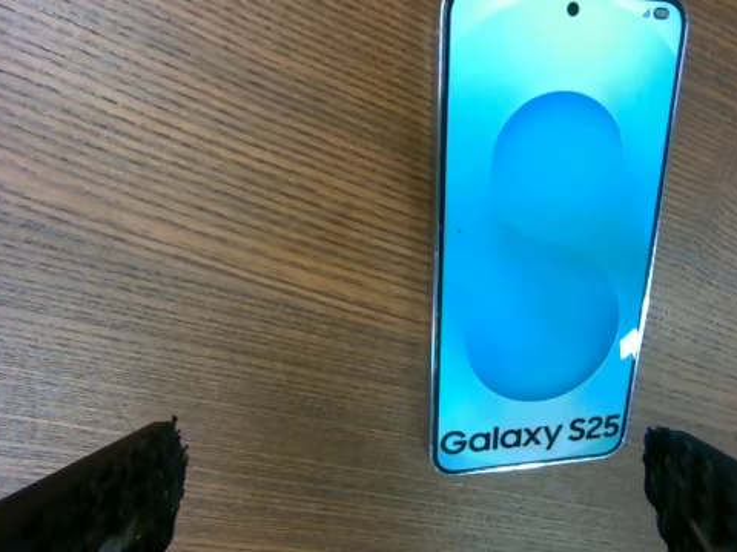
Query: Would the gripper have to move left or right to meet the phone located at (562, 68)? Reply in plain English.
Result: right
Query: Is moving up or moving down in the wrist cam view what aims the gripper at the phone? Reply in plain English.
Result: Up, toward the phone.
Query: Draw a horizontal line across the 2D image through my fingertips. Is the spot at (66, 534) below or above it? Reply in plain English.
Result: The spot at (66, 534) appears below the fingertips in the 2D image.
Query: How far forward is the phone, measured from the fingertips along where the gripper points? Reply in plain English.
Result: That'd be 0.074 m.
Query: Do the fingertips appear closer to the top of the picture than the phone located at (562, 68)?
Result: No.
